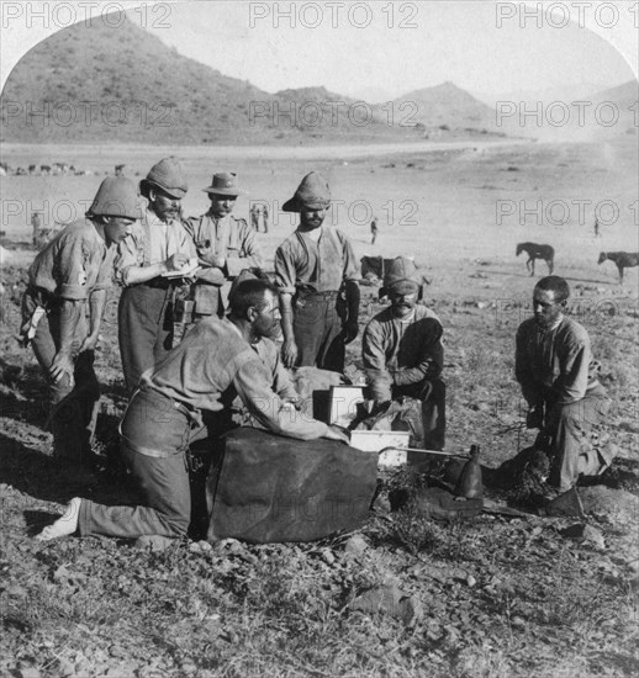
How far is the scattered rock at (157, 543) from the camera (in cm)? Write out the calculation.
Opposite edges: (134, 541), (174, 541)
Actual size ~ 21.6 cm
Apparent size = 174 - 134 = 40 px
Focal length ~ 870 px
Distance = focal length * actual size / apparent size = 870 * 21.6 / 40 = 469.8 cm
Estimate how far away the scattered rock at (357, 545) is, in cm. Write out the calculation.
Opposite edges: (344, 546), (368, 546)
Actual size ~ 12.9 cm
Apparent size = 368 - 344 = 24 px
Distance = focal length * actual size / apparent size = 870 * 12.9 / 24 = 467.6 cm
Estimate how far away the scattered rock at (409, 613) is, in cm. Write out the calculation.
Opposite edges: (410, 595), (410, 627)
Actual size ~ 15.0 cm
Apparent size = 627 - 595 = 32 px
Distance = focal length * actual size / apparent size = 870 * 15.0 / 32 = 407.8 cm
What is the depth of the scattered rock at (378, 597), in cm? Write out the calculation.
Opposite edges: (348, 604), (399, 606)
Actual size ~ 24.1 cm
Apparent size = sqrt((399 - 348)**2 + (606 - 604)**2) = 51 px
Distance = focal length * actual size / apparent size = 870 * 24.1 / 51 = 411.1 cm
